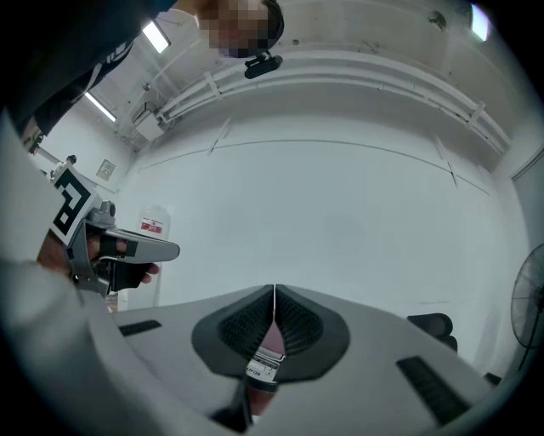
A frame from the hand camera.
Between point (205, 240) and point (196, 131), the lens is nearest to point (205, 240).
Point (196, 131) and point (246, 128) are 104 centimeters apart.
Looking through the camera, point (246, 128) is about 128 centimeters away.
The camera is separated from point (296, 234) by 75 centimeters.
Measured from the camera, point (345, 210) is 71 centimeters away.
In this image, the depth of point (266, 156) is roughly 102 centimeters.
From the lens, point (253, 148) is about 111 centimeters away.
